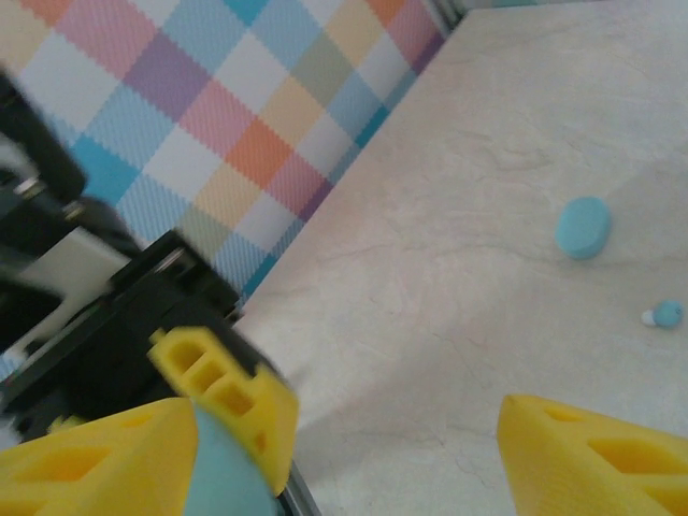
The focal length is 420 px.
In the photo, the teal oval case near [584, 226] is found to the right of the gripper.
Relative to the camera, the teal oval case near [584, 226] sits at a depth of 15 inches.
